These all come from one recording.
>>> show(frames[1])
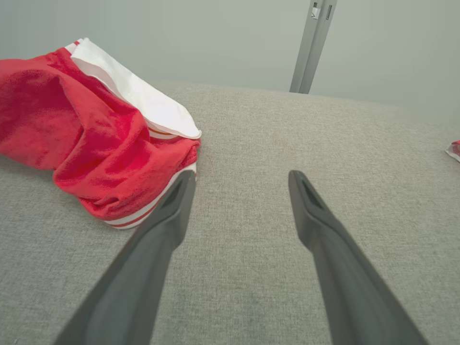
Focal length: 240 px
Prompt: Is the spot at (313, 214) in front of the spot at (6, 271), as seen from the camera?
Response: Yes.

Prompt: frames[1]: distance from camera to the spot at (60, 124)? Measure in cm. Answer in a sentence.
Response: The depth of the spot at (60, 124) is 18.7 cm.

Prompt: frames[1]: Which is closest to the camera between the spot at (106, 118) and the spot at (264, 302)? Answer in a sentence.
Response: Of the two, the spot at (106, 118) and the spot at (264, 302), the one nearest the camera is the spot at (264, 302).

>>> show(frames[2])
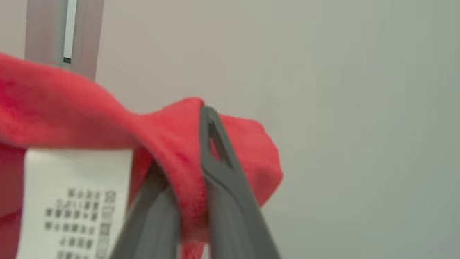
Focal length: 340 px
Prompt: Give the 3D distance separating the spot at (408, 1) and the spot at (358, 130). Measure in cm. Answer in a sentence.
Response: The straight-line distance between the spot at (408, 1) and the spot at (358, 130) is 14.7 cm.

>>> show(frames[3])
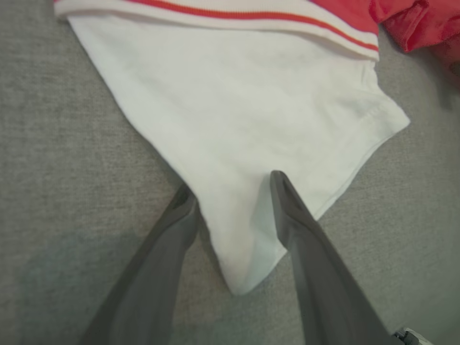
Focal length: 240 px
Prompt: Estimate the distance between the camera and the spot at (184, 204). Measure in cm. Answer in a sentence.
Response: The spot at (184, 204) is at a depth of 8.4 cm.

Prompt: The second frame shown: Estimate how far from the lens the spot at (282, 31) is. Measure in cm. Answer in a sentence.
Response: The spot at (282, 31) appears at a camera distance of 37.0 cm.

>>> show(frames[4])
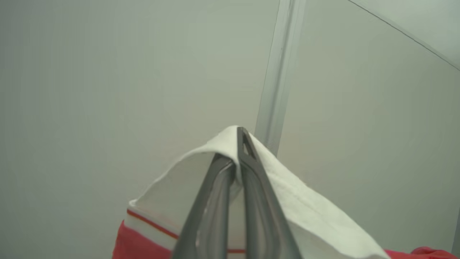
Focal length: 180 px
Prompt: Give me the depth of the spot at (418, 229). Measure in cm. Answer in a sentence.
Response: The spot at (418, 229) has a depth from the camera of 59.9 cm.

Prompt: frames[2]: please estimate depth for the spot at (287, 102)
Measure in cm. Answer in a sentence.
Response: The distance from the camera to the spot at (287, 102) is 39.8 cm.

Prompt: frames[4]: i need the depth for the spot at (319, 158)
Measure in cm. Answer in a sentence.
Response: The distance from the camera to the spot at (319, 158) comes out to 47.4 cm.

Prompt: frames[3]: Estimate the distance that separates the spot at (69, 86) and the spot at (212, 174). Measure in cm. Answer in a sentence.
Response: Between the spot at (69, 86) and the spot at (212, 174), the distance is 5.9 cm.

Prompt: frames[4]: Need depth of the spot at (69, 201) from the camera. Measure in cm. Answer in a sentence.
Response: The camera sees the spot at (69, 201) at a depth of 30.3 cm.

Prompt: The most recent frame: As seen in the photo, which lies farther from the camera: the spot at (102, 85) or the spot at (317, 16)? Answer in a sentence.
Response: Of the spot at (102, 85) and the spot at (317, 16), the more distant from the viewpoint is the spot at (317, 16).

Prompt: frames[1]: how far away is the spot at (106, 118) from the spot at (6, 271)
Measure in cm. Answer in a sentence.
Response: As the crow flies, the spot at (6, 271) to the spot at (106, 118) is 13.0 cm.

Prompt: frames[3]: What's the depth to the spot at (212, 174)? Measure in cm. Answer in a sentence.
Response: From the lens, the spot at (212, 174) is about 9.6 cm away.

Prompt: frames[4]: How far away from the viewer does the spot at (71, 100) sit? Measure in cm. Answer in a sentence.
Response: The distance from the camera to the spot at (71, 100) comes out to 30.5 cm.

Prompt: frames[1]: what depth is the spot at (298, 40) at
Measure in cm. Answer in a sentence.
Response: The z-distance from the camera to the spot at (298, 40) is 64.9 cm.

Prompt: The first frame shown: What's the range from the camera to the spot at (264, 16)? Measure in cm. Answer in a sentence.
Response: The spot at (264, 16) is at a depth of 61.2 cm.

